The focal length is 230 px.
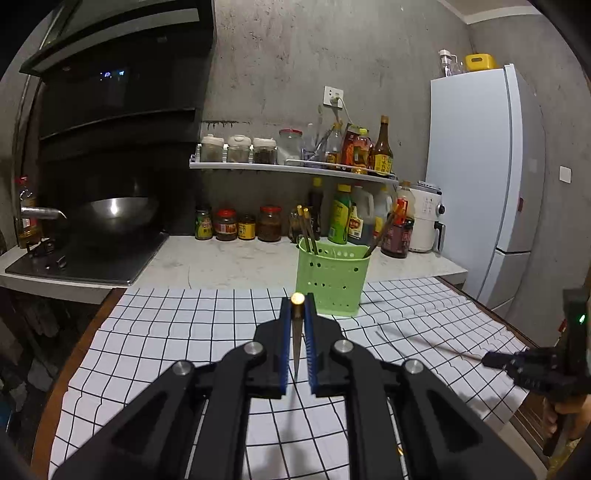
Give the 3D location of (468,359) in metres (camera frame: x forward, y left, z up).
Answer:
(0.304, -0.334, -0.213)

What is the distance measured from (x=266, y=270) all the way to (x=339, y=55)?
0.950 meters

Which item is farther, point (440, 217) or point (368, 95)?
point (440, 217)

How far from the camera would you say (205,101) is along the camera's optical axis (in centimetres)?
68.7

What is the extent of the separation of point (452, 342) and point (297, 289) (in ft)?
1.159

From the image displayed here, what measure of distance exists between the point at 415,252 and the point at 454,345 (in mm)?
632

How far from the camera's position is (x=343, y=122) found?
840 millimetres

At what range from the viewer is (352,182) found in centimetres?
90.6

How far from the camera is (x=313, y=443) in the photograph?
191mm

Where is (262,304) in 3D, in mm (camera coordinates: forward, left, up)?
(466, 68, -117)

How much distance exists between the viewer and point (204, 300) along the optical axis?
0.455m

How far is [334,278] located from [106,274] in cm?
58.2

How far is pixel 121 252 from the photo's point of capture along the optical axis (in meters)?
0.564

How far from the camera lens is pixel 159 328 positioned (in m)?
0.338

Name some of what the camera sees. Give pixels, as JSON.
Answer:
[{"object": "tiny green light", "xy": [582, 319]}]

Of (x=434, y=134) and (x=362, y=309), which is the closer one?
(x=362, y=309)

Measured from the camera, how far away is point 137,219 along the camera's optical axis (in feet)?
1.876

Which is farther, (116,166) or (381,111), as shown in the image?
(381,111)
